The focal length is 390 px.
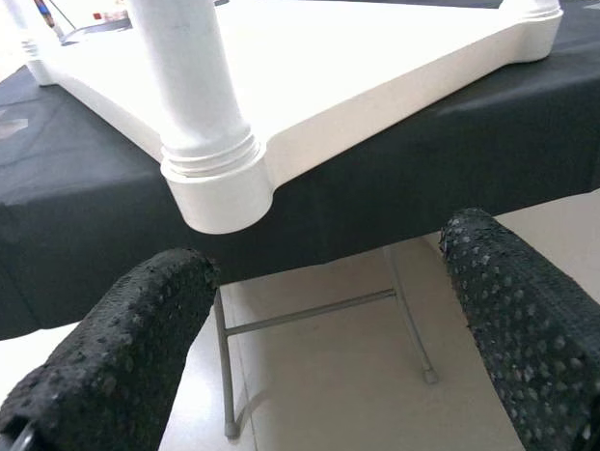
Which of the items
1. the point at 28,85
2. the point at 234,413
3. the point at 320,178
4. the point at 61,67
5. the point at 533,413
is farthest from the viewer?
the point at 234,413

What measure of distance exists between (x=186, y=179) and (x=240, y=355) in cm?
85.6

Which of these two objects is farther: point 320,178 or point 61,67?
point 61,67

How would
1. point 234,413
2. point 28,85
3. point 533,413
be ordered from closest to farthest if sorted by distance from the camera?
point 533,413 → point 28,85 → point 234,413

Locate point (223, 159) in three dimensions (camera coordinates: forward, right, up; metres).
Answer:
(0.195, -0.038, 0.033)

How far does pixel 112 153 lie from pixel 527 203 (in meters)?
0.336

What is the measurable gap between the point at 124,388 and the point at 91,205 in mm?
246

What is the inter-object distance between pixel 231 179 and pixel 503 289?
0.149 meters

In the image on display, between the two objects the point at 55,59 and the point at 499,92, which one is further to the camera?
the point at 55,59

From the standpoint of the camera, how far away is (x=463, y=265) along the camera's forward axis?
0.089m

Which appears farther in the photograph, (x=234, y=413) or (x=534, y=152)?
(x=234, y=413)

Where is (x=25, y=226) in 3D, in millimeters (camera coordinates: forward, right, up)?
(270, -189, -1)

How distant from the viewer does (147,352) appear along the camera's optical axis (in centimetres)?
6.6

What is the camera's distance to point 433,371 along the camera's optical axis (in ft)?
2.880

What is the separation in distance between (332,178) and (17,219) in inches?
8.61

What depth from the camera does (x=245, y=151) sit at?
0.200m

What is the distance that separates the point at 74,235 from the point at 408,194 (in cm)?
24.1

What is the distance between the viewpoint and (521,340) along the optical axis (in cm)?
6.9

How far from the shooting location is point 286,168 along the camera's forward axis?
23.1 centimetres

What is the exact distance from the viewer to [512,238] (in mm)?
83

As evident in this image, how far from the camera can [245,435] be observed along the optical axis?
82.8 cm

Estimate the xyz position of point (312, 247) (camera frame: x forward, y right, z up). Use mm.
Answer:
(293, 9, -16)

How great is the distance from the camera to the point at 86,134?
0.361 m
